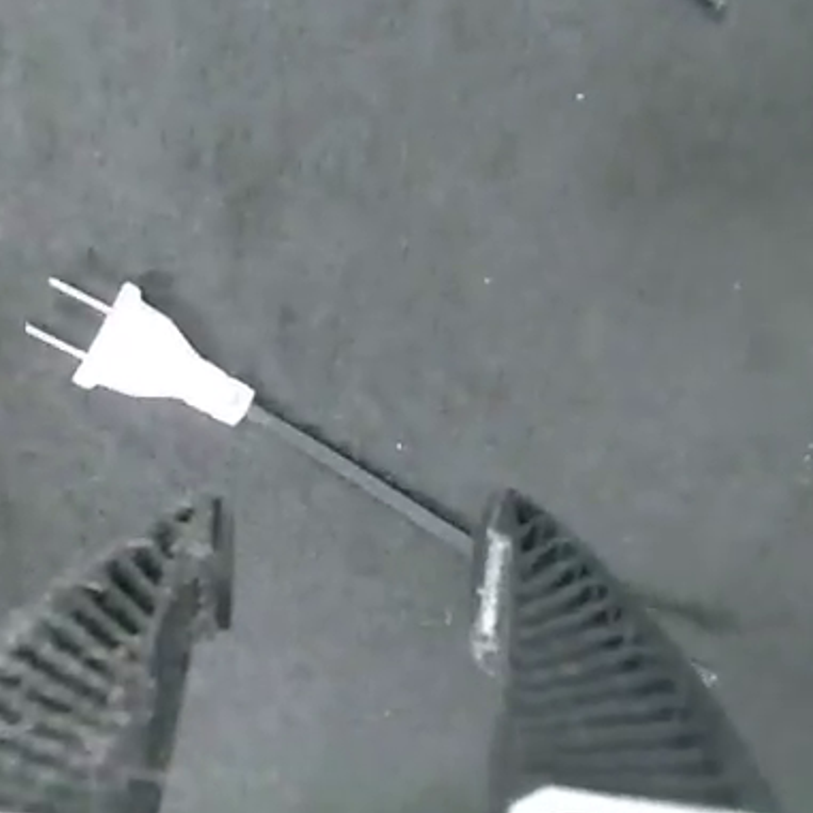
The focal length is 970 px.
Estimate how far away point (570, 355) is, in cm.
22.4
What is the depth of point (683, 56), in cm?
19.9
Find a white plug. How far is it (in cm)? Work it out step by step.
Pixel: (137, 357)
Endpoints: (111, 389), (172, 320)
Span in pixels = √((172 - 111)² + (389 - 320)²) = 92 px
Actual span ≈ 2.3 cm
Distance from the camera = focal length × actual span / span in pixels = 970 × 2.3 / 92 = 24.2 cm
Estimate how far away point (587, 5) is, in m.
0.196
